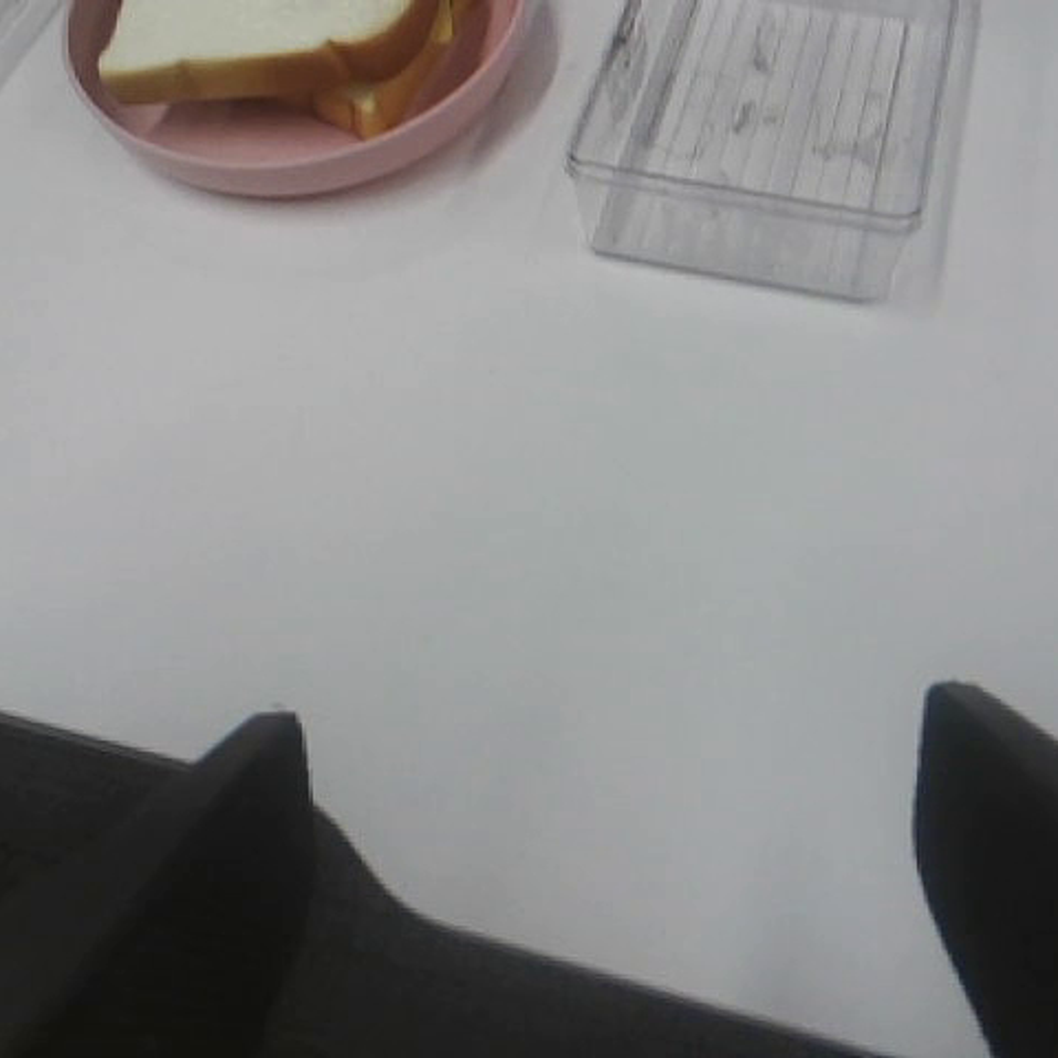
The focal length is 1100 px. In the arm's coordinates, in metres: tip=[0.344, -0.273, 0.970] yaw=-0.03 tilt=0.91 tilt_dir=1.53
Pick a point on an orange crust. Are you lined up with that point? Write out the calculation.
Orange crust: at (378, 56)
Where the gripper would land if lowered straight down: (570, 1013)
Gap right in the image ≈ -0.078 m
Gap up in the image ≈ 0.345 m
Image right, in the arm's axes = (cos(yaw), sin(yaw)) = (cos(-0.03), sin(-0.03)) = (1.000, -0.030)
Image up, in the arm's axes = (-sin(yaw), cos(yaw)) = (0.030, 1.000)
Move = gap right * image right + gap up * image up = -0.078 * (1.000, -0.030) + 0.345 * (0.030, 1.000) = (-0.068, 0.347) m
Goal = tip + move = (0.344, -0.273) + (-0.068, 0.347) = (0.276, 0.074) m
Distance to move = sqrt((-0.068)^2 + 0.347^2) = 0.354 m
Lined up (within 0.02 m)? 0.354 >= 0.02, so no
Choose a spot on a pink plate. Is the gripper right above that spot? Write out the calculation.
Pink plate: at (265, 148)
Where the gripper would land if lowered straight down: (570, 1013)
Gap right in the image ≈ -0.132 m
Gap up in the image ≈ 0.338 m
Image right, in the arm's axes = (cos(yaw), sin(yaw)) = (cos(-0.03), sin(-0.03)) = (1.000, -0.030)
Image up, in the arm's axes = (-sin(yaw), cos(yaw)) = (0.030, 1.000)
Move = gap right * image right + gap up * image up = -0.132 * (1.000, -0.030) + 0.338 * (0.030, 1.000) = (-0.122, 0.342) m
Goal = tip + move = (0.344, -0.273) + (-0.122, 0.342) = (0.222, 0.069) m
Distance to move = sqrt((-0.122)^2 + 0.342^2) = 0.363 m
Lined up (within 0.02 m)? 0.363 >= 0.02, so no
